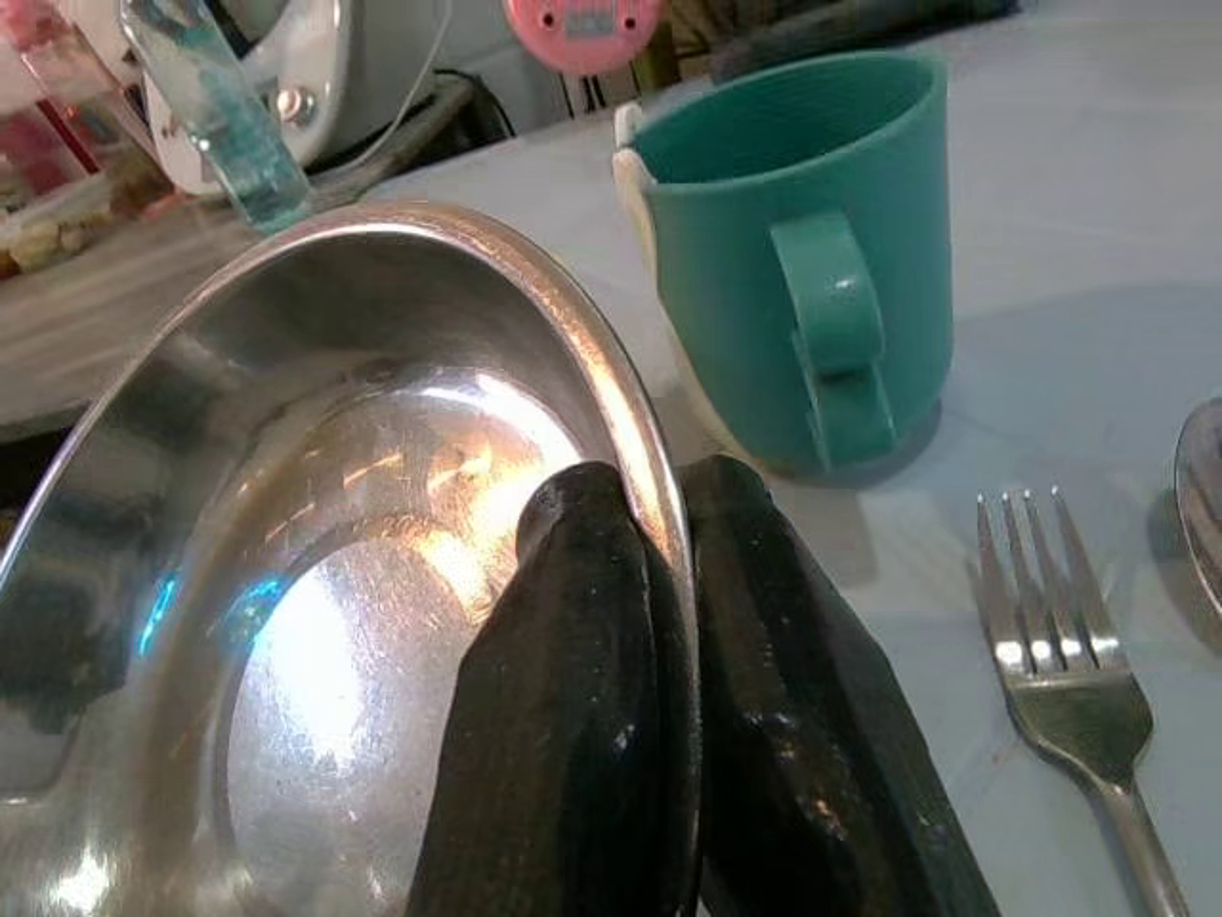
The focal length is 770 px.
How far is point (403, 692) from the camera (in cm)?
13.3
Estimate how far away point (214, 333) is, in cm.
15.8
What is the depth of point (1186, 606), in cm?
14.6
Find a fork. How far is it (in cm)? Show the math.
Position in the image: (1072, 698)
Opposite edges: (1020, 731), (1139, 683)
Apparent size = sqrt((1139 - 1020)^2 + (731 - 683)^2) = 128 px
Real size: about 2.2 cm
Depth = focal length * real size / apparent size = 770 * 2.2 / 128 = 13.2 cm
